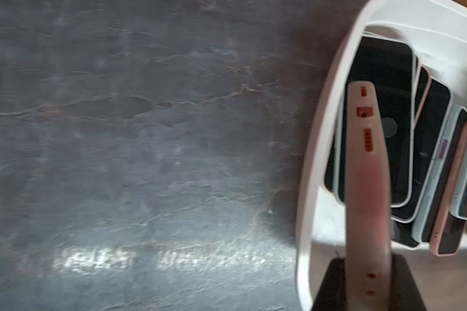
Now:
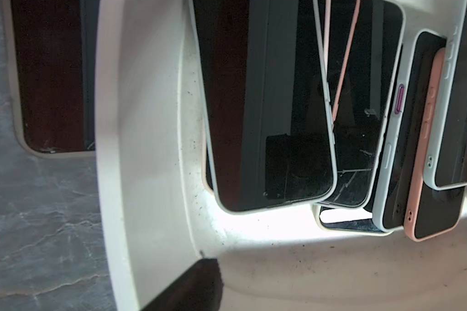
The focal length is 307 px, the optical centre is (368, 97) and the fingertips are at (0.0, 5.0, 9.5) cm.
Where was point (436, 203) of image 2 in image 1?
[447, 233]
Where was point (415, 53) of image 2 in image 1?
[457, 120]
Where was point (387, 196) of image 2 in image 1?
[427, 216]
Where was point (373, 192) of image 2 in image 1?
[417, 212]
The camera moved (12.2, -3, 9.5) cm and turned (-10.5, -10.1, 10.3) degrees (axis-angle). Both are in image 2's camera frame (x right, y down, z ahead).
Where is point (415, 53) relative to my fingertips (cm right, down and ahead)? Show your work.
Match in image 1: (457, 120)
Lens distortion: small
Without the rotation = (457, 120) rotated by (10.5, 10.1, -10.3) degrees = (518, 41)
Disparity in x = 518 - 415 = 103 px
Pixels from centre = 518 - 368 = 150 px
Depth = (focal length · move right - pixels from centre · move ahead) / disparity = (307 · 12.2 - 150 · 9.5) / 103 = (3745.4 - 1425) / 103 = 2320.4 / 103 = 22.5 cm
Right of the camera ≈ 3.5 cm
Down from the camera ≈ -3.0 cm
From the fingertips = (right, down, depth) - fingertips = (3.5, -3.0, 22.5) - (0.0, 5.0, 9.5) = (3.5, -8.0, 13.0) cm
Between the fingers? no
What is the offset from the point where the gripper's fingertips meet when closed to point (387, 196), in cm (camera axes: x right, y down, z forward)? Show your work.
Match in image 1: (427, 216)
Lens distortion: small
Without the rotation = (427, 216) rotated by (10.5, 10.1, -10.3) degrees = (497, 143)
Disparity in x = 497 - 387 = 110 px
Pixels from centre = 497 - 368 = 129 px
Depth = (focal length · move right - pixels from centre · move ahead) / disparity = (307 · 12.2 - 129 · 9.5) / 110 = (3745.4 - 1225.5) / 110 = 2519.9 / 110 = 22.9 cm
Right of the camera ≈ 1.4 cm
Down from the camera ≈ 6.9 cm
From the fingertips = (right, down, depth) - fingertips = (1.4, 6.9, 22.9) - (0.0, 5.0, 9.5) = (1.4, 1.9, 13.4) cm
Between the fingers? no
